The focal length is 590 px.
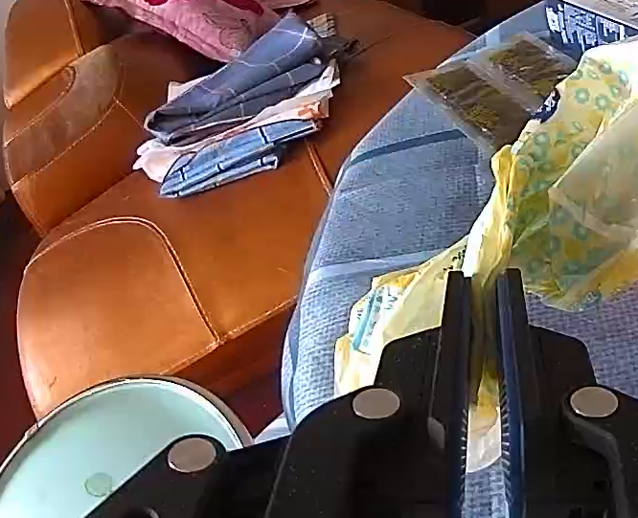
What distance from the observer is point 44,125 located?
3.764ft

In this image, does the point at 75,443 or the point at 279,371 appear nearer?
the point at 75,443

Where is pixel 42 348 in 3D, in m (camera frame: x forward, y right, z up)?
(0.894, -0.461, -0.161)

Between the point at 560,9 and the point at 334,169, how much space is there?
549mm

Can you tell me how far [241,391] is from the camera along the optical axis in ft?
2.96

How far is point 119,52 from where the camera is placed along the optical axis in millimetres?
1229

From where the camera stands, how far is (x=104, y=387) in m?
0.33

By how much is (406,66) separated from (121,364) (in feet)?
2.23

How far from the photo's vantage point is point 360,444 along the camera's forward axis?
7.7 cm

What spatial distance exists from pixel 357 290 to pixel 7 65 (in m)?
1.42

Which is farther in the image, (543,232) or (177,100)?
(177,100)

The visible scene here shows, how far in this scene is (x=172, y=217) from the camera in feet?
3.06

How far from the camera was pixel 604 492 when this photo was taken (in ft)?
0.22

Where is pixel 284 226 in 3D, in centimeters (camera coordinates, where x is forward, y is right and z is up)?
(85.7, -4.9, 4.6)

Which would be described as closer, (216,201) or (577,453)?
(577,453)

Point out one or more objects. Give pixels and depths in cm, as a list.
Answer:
- yellow plastic bag (604,174): 12.7 cm

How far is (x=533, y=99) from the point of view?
12.98 inches

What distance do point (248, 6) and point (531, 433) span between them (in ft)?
5.28
